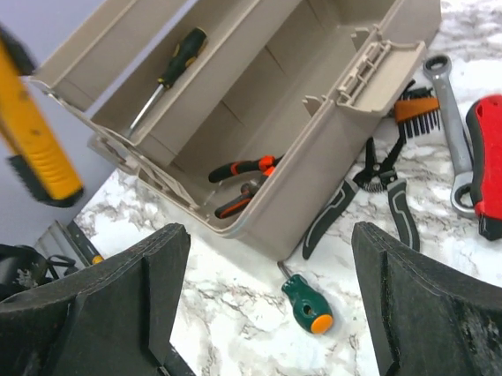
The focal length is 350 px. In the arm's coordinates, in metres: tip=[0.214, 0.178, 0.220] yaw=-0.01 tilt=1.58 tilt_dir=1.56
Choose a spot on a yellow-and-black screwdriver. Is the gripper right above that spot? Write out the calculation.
Yellow-and-black screwdriver: pixel (187, 50)
Where the gripper would land: (395, 348)
Offset right in the image ≈ -0.171 m
Offset up in the image ≈ 0.381 m
Image right, in the arm's axes = (cos(yaw), sin(yaw)) = (cos(-0.01), sin(-0.01)) = (1.000, -0.010)
Image up, in the arm's axes = (-sin(yaw), cos(yaw)) = (0.010, 1.000)
Move = offset right * image right + offset up * image up = -0.171 * (1.000, -0.010) + 0.381 * (0.010, 1.000) = (-0.167, 0.383) m
New position = tip + move = (0.214, 0.178) + (-0.167, 0.383) = (0.047, 0.561) m
Distance to move = sqrt((-0.167)^2 + 0.383^2) = 0.418 m
Lined up (within 0.02 m)? 0.418 >= 0.02, so no
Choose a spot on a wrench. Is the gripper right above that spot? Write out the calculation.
Wrench: pixel (438, 65)
Where the gripper would land: (395, 348)
Offset right in the image ≈ 0.128 m
Offset up in the image ≈ 0.313 m
Image right, in the arm's axes = (cos(yaw), sin(yaw)) = (cos(-0.01), sin(-0.01)) = (1.000, -0.010)
Image up, in the arm's axes = (-sin(yaw), cos(yaw)) = (0.010, 1.000)
Move = offset right * image right + offset up * image up = 0.128 * (1.000, -0.010) + 0.313 * (0.010, 1.000) = (0.131, 0.312) m
New position = tip + move = (0.214, 0.178) + (0.131, 0.312) = (0.345, 0.490) m
Distance to move = sqrt(0.131^2 + 0.312^2) = 0.338 m
Lined up (within 0.02 m)? 0.338 >= 0.02, so no
